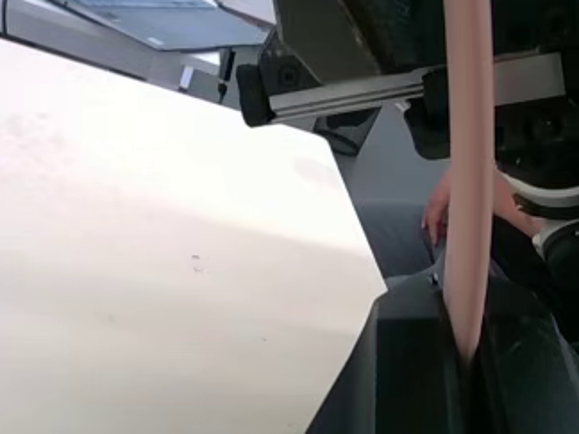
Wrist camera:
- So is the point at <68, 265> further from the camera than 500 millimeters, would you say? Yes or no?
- No
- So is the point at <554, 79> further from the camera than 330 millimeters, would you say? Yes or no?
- No
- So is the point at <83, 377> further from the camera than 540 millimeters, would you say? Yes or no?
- No
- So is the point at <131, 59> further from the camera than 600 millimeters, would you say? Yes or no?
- Yes
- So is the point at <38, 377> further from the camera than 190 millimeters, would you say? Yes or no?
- Yes
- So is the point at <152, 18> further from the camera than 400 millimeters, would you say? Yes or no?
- Yes
